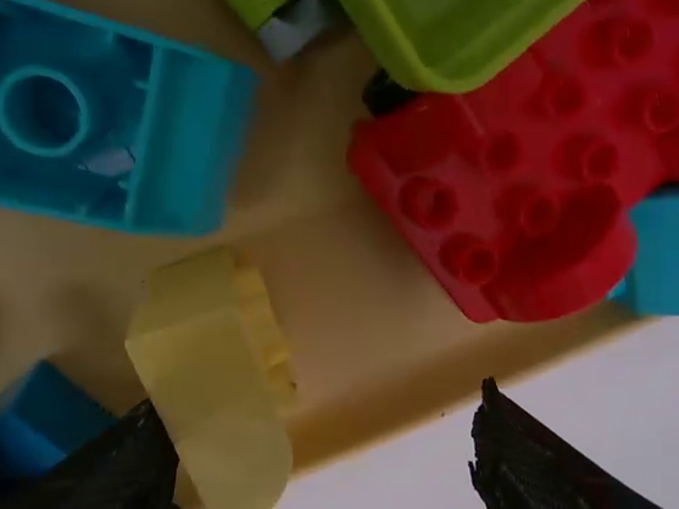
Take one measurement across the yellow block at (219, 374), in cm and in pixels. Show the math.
Physical size ≈ 5.4 cm
Opposite edges: (173, 264), (275, 504)
Size in pixels = sqrt((275 - 173)^2 + (504 - 264)^2) = 261 px
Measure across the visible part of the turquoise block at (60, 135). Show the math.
Physical size ≈ 3.1 cm
Opposite edges: (41, 212), (92, 16)
Size in pixels = sqrt((92 - 41)^2 + (212 - 16)^2) = 203 px
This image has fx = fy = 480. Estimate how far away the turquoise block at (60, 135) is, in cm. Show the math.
Distance = focal length * physical size / size in pixels = 480 * 3.1 / 203 = 7.3 cm
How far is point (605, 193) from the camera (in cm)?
9.3
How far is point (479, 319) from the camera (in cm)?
10.4
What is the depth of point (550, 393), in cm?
14.6
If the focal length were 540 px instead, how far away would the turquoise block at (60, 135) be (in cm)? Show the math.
Distance = focal length * physical size / size in pixels = 540 * 3.1 / 203 = 8.2 cm
